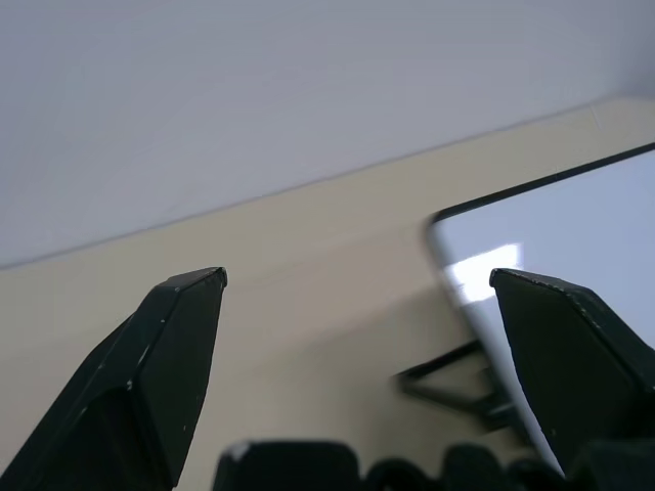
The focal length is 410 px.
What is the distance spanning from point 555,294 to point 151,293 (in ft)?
0.256

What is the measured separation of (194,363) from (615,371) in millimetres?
74

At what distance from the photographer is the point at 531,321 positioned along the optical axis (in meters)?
0.086

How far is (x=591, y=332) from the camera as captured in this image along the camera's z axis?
0.068 metres

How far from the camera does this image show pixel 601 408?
0.066 m

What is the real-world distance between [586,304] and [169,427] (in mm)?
77

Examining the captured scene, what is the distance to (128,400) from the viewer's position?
0.194ft

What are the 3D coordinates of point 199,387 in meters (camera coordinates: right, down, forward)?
(-0.027, 0.029, 0.083)

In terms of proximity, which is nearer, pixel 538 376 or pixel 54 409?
pixel 54 409

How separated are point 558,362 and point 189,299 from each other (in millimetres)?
72

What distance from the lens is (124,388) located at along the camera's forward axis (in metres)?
0.058

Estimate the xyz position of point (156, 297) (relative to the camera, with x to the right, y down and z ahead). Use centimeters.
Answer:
(-3.2, 0.9, 7.5)

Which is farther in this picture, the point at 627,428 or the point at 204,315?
the point at 204,315

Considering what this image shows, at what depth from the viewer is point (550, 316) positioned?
3.11 inches

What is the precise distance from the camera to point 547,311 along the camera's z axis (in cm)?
8.0

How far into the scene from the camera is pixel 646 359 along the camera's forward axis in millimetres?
63

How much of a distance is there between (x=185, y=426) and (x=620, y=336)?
0.079 metres

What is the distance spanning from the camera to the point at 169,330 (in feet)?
0.224

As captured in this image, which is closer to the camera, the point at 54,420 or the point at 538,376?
the point at 54,420

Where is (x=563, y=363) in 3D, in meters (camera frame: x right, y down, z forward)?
(0.044, 0.022, 0.074)

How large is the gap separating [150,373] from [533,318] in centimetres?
7.5
